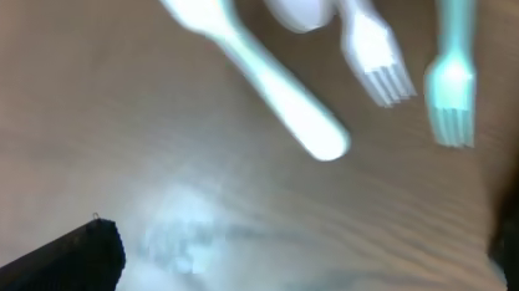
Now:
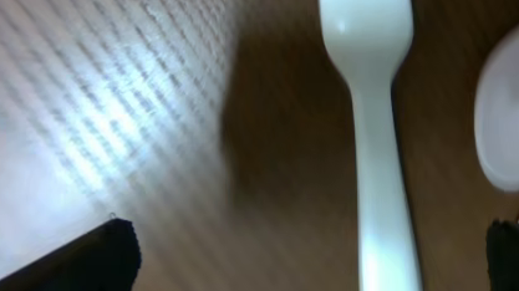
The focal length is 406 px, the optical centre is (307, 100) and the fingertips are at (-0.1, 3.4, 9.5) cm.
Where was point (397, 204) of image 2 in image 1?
[282, 77]
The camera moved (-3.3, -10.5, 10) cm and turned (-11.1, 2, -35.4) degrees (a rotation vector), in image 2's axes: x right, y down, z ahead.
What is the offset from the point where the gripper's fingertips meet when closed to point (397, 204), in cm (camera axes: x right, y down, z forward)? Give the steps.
Same point in image 1: (282, 77)
Lens distortion: small
Without the rotation = (282, 77) rotated by (11.1, -2, 35.4) degrees = (310, -14)
Disparity in y = -14 - 204 = -218 px
Pixels from centre = -14 - 100 = -114 px
Depth = (focal length * move down - pixels from centre * move ahead) / disparity = (406 * (-10.5) - (-114) * 10) / (-218) = (-4263 - (-1140)) / (-218) = -3123 / (-218) = 14.3 cm
Right of the camera = (x - centre x) * depth / focal length = (397 - 307) * 14.3 / 406 = 3.2 cm
Down from the camera = (y - centre y) * depth / focal length = (204 - 100) * 14.3 / 406 = 3.7 cm
Offset = (right, down, depth) - fingertips = (3.2, 3.7, 14.3) - (-0.1, 3.4, 9.5) = (3.3, 0.3, 4.8) cm
Between the fingers? no
